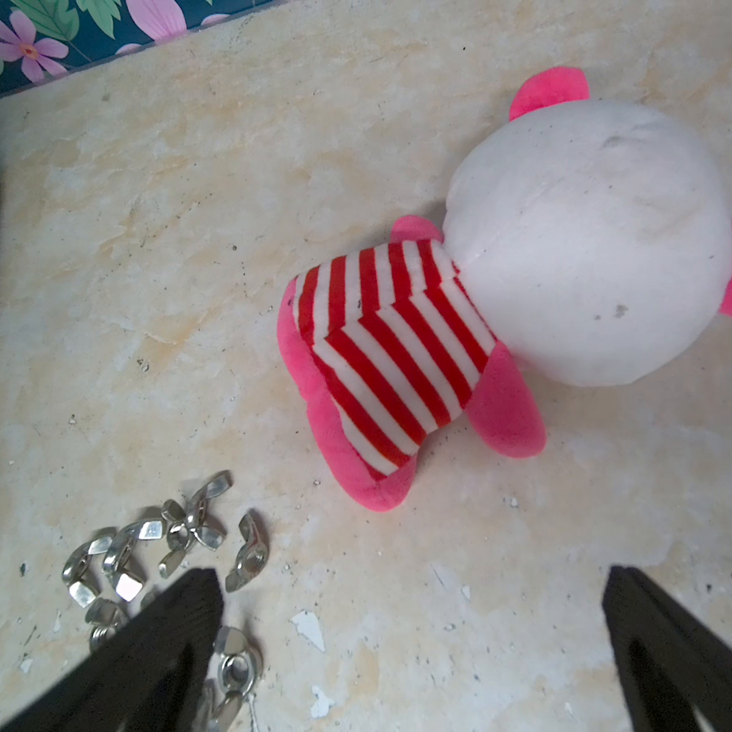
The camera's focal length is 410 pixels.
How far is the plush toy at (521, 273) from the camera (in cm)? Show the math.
Physical size ≈ 16.6 cm
Edge pixels: (307, 403), (710, 159)
Apparent size = sqrt((710 - 307)^2 + (403 - 159)^2) = 471 px
Depth = focal length * physical size / apparent size = 410 * 16.6 / 471 = 14.5 cm
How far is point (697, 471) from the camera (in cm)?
18.3
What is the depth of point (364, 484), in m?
0.168
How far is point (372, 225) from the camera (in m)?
0.248
